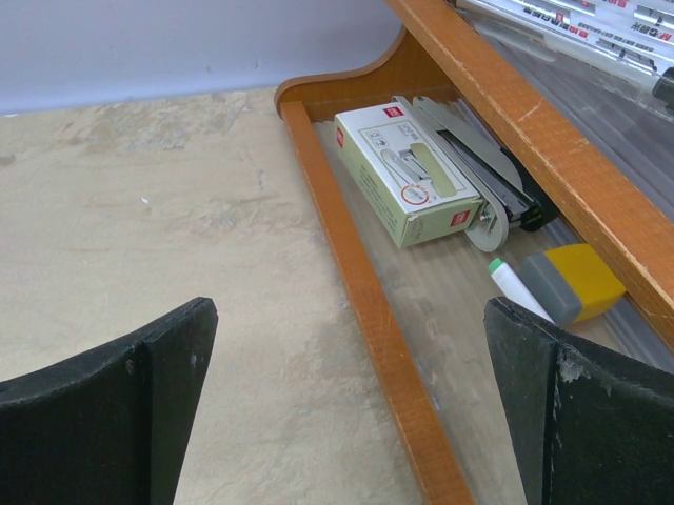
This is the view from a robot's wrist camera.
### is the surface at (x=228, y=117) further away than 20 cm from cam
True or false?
true

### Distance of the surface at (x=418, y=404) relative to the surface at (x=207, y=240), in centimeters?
18.6 cm

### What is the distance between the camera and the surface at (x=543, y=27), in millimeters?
182 mm

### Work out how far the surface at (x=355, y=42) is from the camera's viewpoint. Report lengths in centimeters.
47.6 cm

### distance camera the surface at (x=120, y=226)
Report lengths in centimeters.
33.3 cm

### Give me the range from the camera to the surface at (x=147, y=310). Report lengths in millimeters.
287 mm

